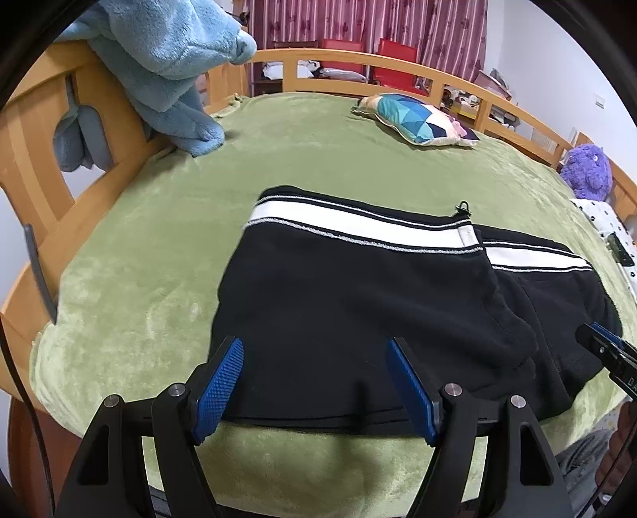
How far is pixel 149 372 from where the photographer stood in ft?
0.553

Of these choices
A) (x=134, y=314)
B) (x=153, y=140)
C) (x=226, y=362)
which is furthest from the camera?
(x=153, y=140)

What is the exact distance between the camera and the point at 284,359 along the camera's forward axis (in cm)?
16.3

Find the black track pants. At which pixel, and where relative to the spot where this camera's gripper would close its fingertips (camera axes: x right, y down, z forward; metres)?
[358,299], offset (0.037, -0.017, 0.069)

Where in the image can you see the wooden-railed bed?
[358, 60]

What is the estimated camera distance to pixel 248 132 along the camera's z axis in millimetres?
558

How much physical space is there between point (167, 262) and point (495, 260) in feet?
1.404

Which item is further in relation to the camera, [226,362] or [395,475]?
[395,475]

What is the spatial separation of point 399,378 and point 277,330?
103 mm

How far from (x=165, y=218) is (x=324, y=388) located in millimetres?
326

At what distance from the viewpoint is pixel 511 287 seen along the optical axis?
24.5cm

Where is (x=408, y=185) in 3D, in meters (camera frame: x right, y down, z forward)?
(0.172, -0.169, 0.405)

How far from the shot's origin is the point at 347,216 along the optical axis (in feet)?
0.837

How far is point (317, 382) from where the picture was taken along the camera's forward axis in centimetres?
15.5

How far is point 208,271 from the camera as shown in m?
0.253

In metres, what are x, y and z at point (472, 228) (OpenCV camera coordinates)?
(0.191, -0.060, 0.249)

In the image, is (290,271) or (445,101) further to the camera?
(445,101)

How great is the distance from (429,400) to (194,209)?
36.7cm

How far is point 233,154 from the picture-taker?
1.512ft
